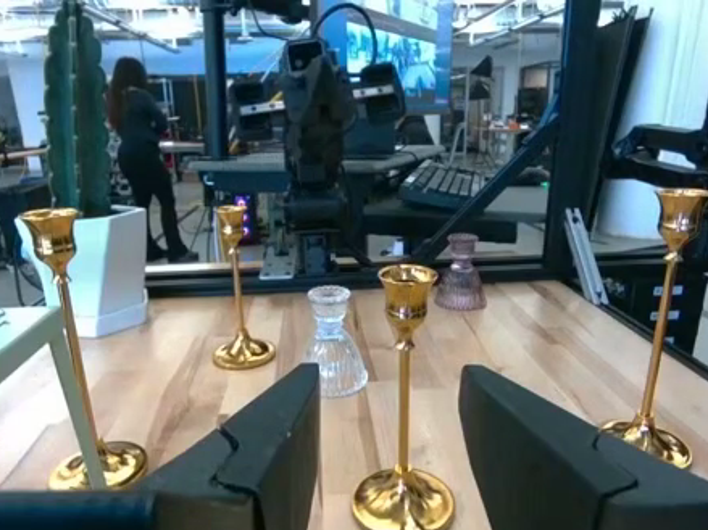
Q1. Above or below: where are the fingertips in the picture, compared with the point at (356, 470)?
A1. above

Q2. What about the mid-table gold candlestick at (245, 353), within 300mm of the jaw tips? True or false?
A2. false

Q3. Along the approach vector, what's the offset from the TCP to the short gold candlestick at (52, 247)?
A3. 200mm

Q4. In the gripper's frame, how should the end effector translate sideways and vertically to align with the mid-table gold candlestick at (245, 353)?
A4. left: 111mm / down: 179mm

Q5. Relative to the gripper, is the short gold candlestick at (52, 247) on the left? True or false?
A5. true

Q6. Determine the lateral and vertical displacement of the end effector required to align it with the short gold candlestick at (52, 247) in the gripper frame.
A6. left: 184mm / down: 23mm

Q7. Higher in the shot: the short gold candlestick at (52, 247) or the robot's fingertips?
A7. the short gold candlestick at (52, 247)

